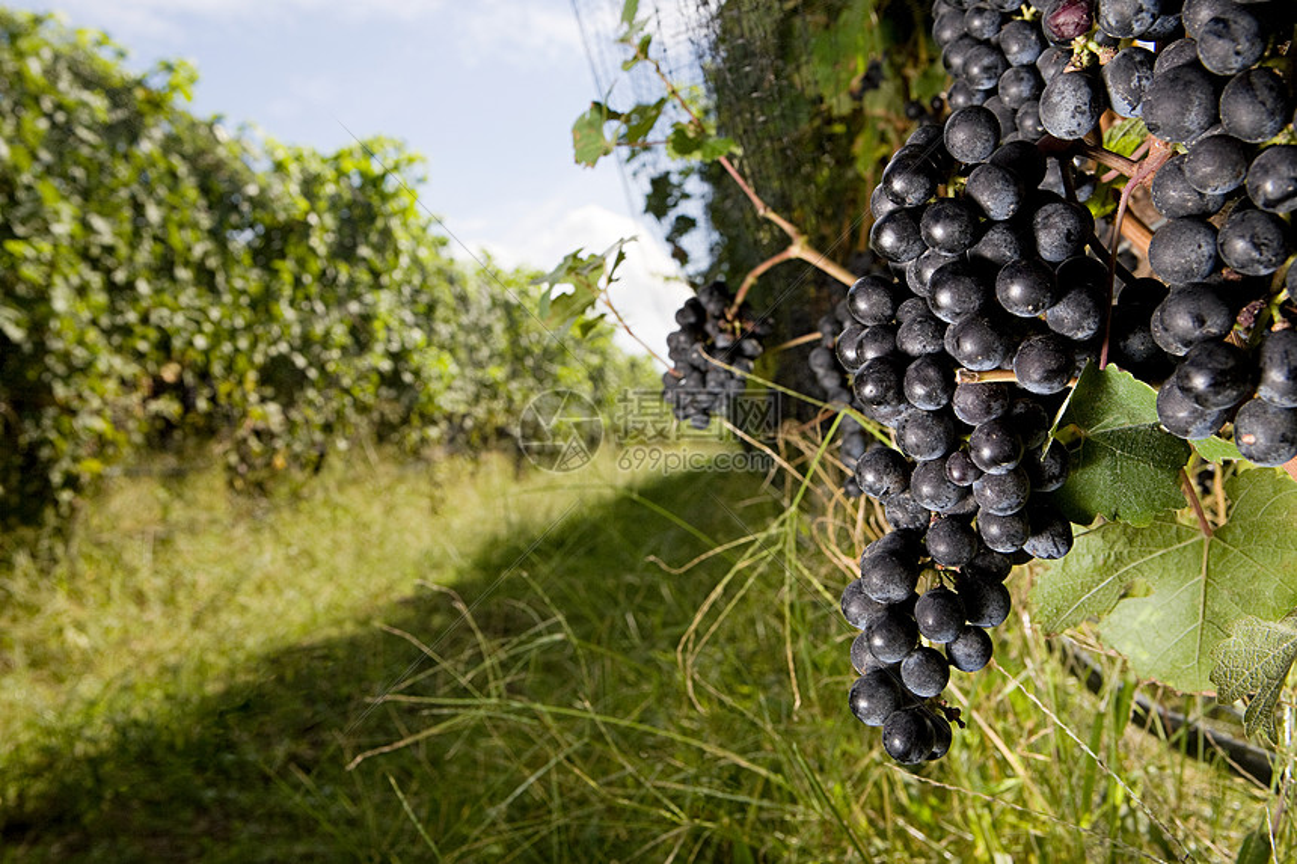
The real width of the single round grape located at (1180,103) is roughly 1.6 cm.
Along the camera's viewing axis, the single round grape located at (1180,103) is 16.3 cm out.
